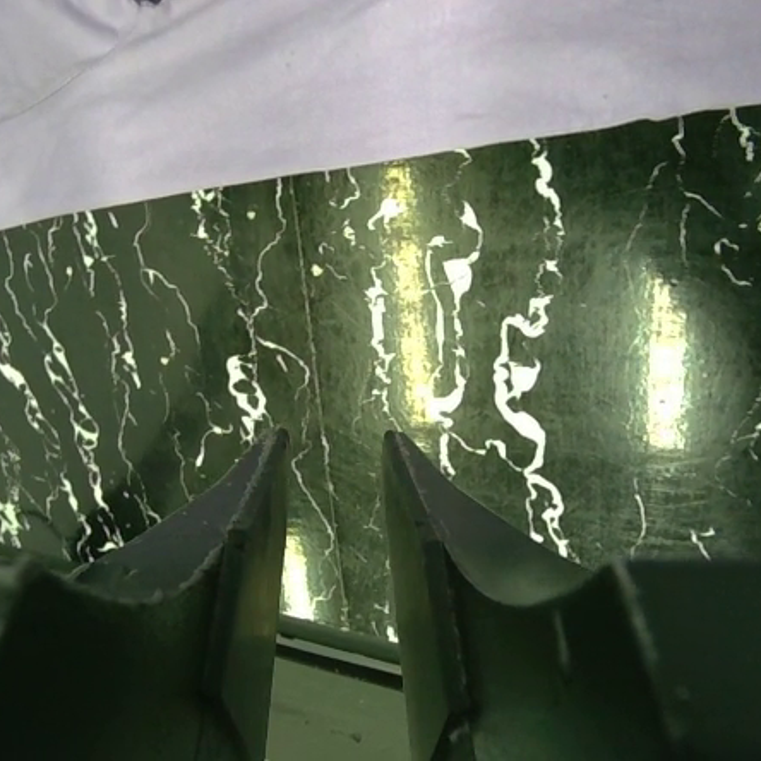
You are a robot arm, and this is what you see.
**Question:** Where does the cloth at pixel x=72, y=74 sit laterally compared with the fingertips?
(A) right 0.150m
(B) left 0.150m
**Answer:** B

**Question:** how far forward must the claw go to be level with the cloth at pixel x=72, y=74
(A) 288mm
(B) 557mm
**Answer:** A

